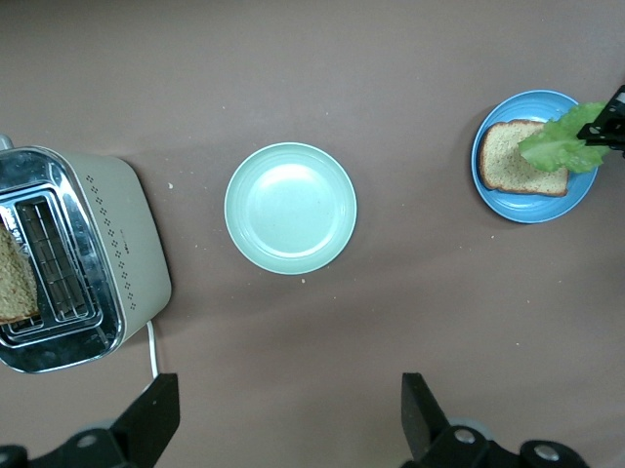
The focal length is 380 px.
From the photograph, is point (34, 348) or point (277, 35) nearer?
point (34, 348)

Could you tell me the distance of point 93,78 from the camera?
55.6cm

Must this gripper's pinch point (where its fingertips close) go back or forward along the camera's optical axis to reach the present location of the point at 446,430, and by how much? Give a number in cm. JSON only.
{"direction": "back", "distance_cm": 5.5}

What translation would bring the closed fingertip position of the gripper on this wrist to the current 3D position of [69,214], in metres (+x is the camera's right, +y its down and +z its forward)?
(-0.255, -0.088, 0.241)

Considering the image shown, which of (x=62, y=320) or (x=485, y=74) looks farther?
(x=485, y=74)

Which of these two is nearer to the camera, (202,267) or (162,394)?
(162,394)

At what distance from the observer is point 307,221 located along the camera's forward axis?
587 mm

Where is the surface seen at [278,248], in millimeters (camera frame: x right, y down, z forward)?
(-58, 16, 591)

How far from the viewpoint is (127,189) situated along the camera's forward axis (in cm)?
51.9

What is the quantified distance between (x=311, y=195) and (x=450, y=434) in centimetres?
49.2

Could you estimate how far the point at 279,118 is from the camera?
22.49 inches

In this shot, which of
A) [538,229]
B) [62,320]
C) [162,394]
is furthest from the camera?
[538,229]

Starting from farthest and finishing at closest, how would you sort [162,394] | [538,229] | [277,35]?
[538,229], [277,35], [162,394]

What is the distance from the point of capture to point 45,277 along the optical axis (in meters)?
0.419

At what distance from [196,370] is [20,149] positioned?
1.330 feet

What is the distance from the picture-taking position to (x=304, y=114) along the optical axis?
0.571 metres

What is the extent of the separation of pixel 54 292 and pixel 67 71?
0.342m

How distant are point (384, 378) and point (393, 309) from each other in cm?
12.2

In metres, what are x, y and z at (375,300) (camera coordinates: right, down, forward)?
(0.097, 0.102, 0.615)

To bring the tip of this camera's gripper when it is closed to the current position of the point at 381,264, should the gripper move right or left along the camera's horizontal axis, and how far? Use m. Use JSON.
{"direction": "right", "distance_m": 0.115}

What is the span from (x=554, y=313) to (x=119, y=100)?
0.768 metres

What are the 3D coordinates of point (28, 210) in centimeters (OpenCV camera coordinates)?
(-31.5, -3.1, 41.2)

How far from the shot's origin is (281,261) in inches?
23.22

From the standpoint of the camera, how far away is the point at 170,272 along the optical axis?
0.600 metres

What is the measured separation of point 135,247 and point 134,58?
0.284 metres

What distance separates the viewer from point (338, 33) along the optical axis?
1.823 feet

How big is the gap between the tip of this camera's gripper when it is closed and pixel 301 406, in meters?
0.523
